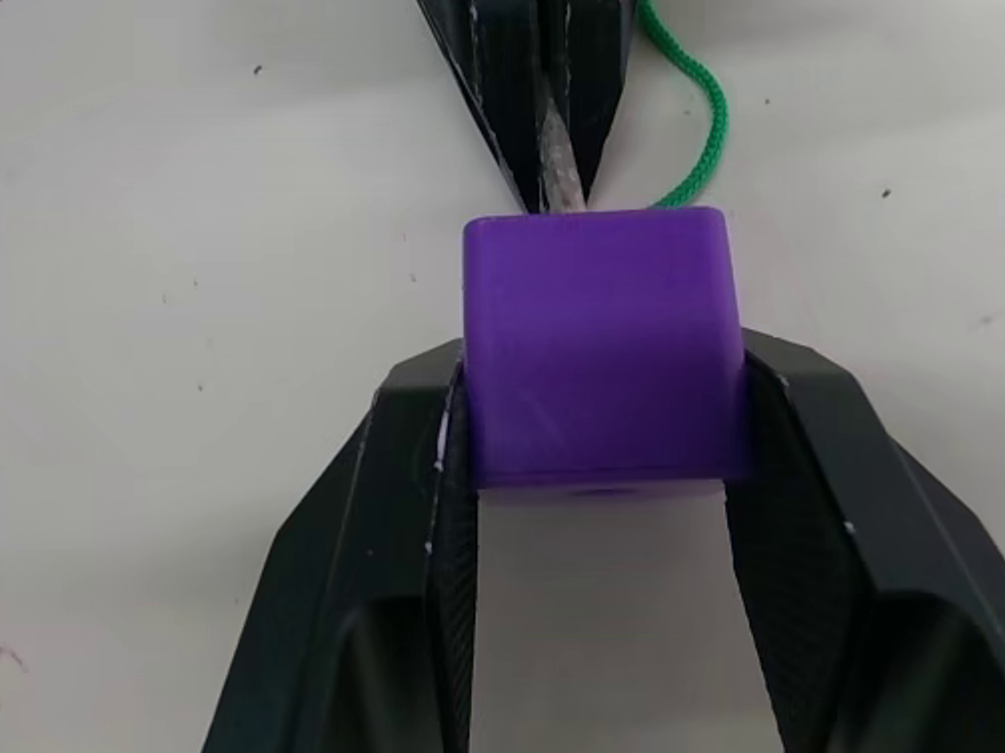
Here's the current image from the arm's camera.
* **the purple block width (real) (centimeters):** 2.8
* **range to the purple block (centimeters):** 7.9
